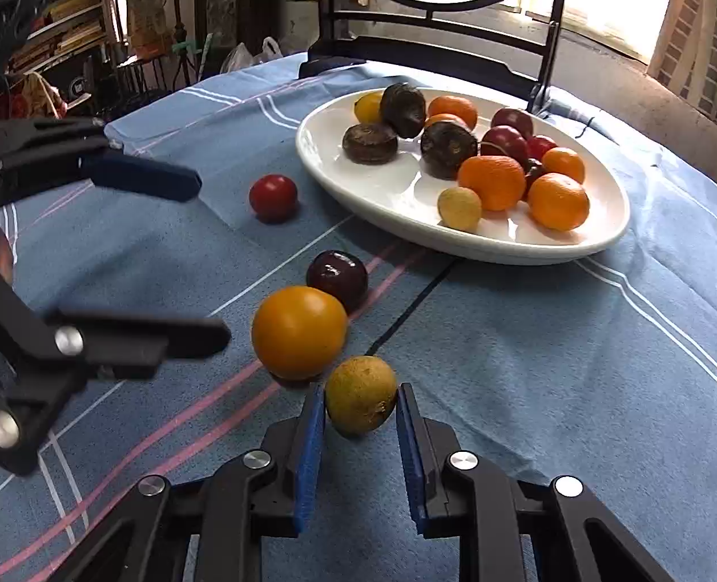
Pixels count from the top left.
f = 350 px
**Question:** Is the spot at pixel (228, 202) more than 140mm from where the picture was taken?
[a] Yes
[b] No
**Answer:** [a]

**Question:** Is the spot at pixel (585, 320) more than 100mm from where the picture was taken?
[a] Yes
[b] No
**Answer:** [a]

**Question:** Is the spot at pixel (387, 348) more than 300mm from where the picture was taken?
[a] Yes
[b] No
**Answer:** [b]

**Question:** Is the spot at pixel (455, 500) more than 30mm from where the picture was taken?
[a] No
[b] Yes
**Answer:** [b]

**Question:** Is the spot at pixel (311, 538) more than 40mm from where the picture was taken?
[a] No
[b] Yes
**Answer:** [b]

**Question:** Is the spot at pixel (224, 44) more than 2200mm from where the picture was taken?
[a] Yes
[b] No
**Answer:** [b]

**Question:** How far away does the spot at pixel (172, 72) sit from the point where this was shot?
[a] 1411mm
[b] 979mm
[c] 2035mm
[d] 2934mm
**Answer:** [c]

